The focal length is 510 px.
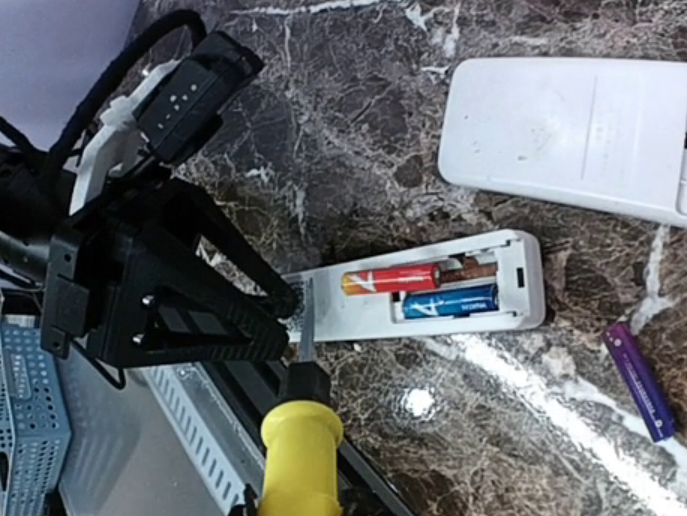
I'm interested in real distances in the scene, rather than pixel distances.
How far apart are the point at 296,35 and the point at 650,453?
29.7cm

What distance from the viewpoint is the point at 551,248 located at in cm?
18.6

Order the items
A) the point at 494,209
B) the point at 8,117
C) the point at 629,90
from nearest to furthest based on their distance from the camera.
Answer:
1. the point at 629,90
2. the point at 494,209
3. the point at 8,117

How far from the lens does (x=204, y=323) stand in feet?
0.749

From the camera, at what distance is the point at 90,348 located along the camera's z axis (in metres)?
0.206

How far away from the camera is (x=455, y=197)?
219mm

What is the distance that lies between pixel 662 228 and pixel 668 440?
0.072 m

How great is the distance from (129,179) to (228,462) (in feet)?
0.661

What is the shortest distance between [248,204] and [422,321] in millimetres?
169

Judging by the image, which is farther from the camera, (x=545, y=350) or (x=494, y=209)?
(x=494, y=209)

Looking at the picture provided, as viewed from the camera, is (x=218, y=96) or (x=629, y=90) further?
(x=218, y=96)

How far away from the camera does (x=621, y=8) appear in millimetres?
166

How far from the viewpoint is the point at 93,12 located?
0.541m

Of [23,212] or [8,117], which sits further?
[8,117]

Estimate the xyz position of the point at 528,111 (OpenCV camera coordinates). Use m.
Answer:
(0.069, -0.053, 0.176)

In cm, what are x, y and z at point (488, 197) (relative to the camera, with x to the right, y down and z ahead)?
(6.0, -2.5, 20.7)

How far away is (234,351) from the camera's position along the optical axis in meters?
0.222

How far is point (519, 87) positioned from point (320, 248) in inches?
5.45

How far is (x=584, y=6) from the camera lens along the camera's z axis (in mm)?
177

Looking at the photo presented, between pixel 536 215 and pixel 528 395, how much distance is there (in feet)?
0.228

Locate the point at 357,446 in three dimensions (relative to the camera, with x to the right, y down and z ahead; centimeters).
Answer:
(0.8, 9.3, 24.5)

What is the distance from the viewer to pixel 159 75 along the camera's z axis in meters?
0.176

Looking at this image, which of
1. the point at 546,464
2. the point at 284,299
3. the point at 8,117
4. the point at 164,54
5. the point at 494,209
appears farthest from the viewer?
the point at 8,117
